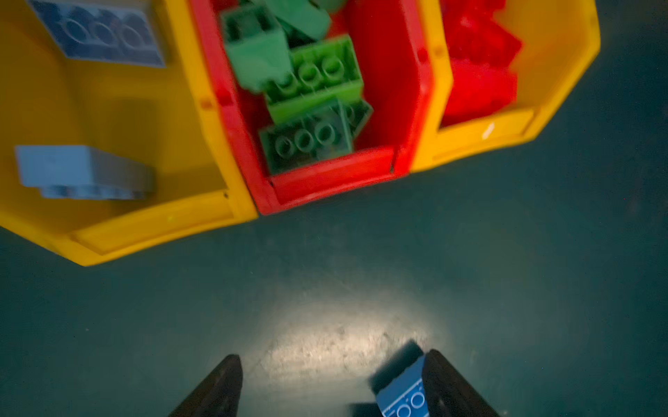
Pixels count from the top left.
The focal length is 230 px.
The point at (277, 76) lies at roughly 139 millimetres from the camera.
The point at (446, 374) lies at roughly 76 millimetres from the camera.
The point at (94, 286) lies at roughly 186 millimetres from the camera.
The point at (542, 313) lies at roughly 256 millimetres from the camera.
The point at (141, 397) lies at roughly 196 millimetres from the camera.
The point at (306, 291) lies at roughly 213 millimetres from the camera.
